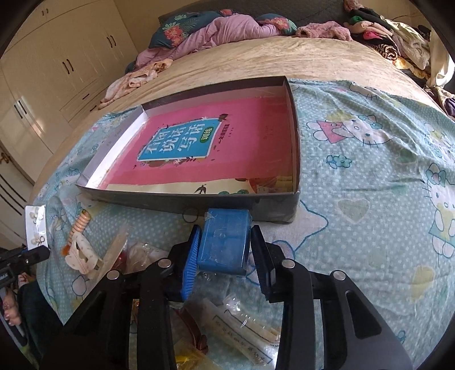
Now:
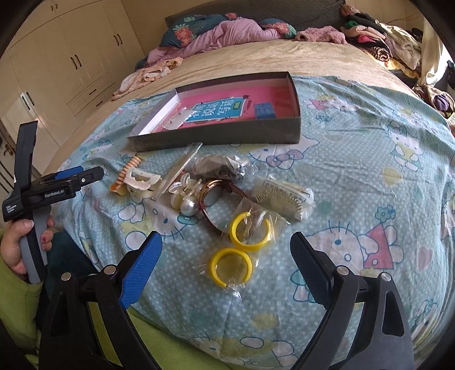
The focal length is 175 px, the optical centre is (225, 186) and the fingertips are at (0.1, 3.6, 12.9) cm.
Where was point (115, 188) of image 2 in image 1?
[66, 254]
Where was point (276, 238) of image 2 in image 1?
out of view
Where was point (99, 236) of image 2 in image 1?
[63, 302]
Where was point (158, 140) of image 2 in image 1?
[102, 196]
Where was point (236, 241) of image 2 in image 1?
out of view
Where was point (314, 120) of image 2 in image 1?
[324, 167]
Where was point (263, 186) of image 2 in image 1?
[213, 324]
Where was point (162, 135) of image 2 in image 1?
[104, 193]
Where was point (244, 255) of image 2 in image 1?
out of view
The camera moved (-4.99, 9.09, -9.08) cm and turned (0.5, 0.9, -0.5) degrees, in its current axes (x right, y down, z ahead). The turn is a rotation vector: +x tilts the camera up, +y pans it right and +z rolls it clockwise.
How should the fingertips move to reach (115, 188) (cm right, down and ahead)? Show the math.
Match in image 1: (66, 254)
Lens distortion: too large to triangulate
Depth ~ 24.3 cm
Right of the camera ~ -17.8 cm
Down from the camera ~ 0.3 cm
From the fingertips = (right, down, depth) - fingertips = (-17.8, 0.3, 24.3) - (0.1, 3.6, 12.9) = (-17.9, -3.3, 11.4) cm
Between the fingers? no
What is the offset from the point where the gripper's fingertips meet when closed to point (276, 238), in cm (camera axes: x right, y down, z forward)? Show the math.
Match in image 1: out of view, so can't triangulate
Depth ~ 14.2 cm
Right of the camera ~ 4.4 cm
Down from the camera ~ 4.4 cm
From the fingertips = (right, down, depth) - fingertips = (4.4, 4.4, 14.2) - (0.1, 3.6, 12.9) = (4.3, 0.8, 1.3) cm
Between the fingers? maybe
